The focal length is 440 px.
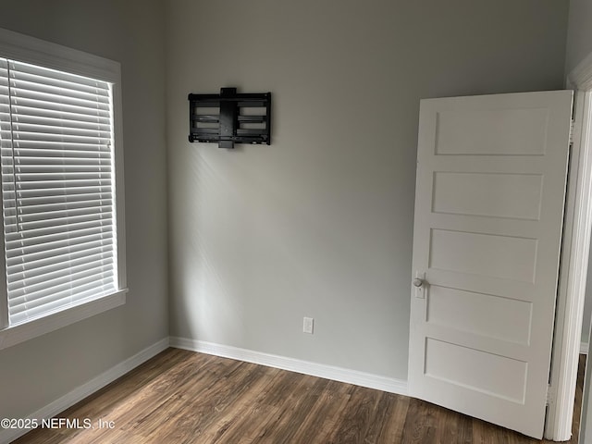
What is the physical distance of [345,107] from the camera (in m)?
3.02

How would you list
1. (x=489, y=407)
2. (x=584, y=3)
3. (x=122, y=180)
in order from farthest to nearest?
(x=122, y=180), (x=489, y=407), (x=584, y=3)

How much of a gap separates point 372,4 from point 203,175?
1.77m

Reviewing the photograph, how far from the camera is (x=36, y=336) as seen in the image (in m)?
2.53

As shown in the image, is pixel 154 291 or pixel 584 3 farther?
pixel 154 291

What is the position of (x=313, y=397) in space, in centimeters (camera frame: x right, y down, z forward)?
(12, 120, 298)

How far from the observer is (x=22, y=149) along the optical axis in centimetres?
242

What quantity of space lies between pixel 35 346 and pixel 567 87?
3381 millimetres

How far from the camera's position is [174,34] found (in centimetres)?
346

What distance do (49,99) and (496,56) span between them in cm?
268

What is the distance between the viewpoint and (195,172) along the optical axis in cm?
355

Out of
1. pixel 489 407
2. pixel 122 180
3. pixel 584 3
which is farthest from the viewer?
pixel 122 180

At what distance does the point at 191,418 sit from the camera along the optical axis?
8.91 ft

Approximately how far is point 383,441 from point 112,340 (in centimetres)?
198

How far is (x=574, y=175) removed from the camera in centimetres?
237

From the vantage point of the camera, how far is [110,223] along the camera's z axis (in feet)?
10.1

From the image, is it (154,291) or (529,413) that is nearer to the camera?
(529,413)

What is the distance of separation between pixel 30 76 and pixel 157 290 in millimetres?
1855

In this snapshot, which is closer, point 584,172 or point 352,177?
point 584,172

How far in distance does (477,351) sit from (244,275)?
1757 millimetres

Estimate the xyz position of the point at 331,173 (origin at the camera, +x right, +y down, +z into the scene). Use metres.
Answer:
(0.25, -0.35, 3.11)

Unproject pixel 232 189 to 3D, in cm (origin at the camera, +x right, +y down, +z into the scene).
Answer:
(-50, -26, 343)

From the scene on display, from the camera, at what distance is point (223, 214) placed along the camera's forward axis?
347 centimetres
